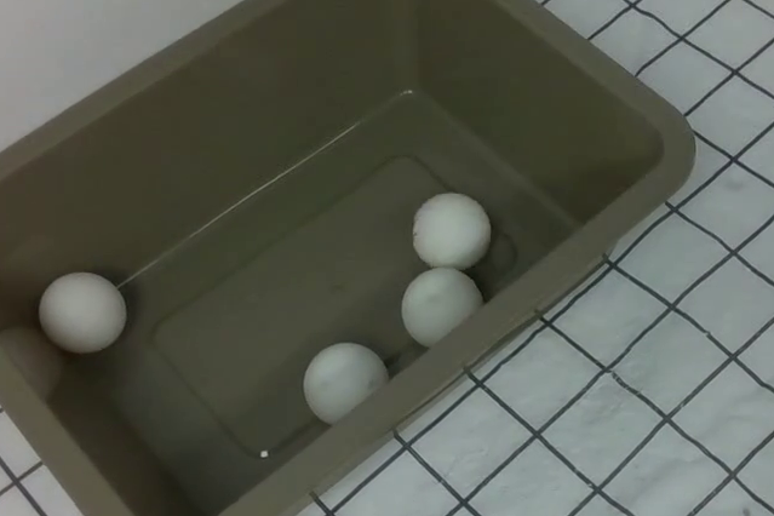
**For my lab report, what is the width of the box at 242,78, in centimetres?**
About 30.8 centimetres.

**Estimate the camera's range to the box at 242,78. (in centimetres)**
About 55.3 centimetres.

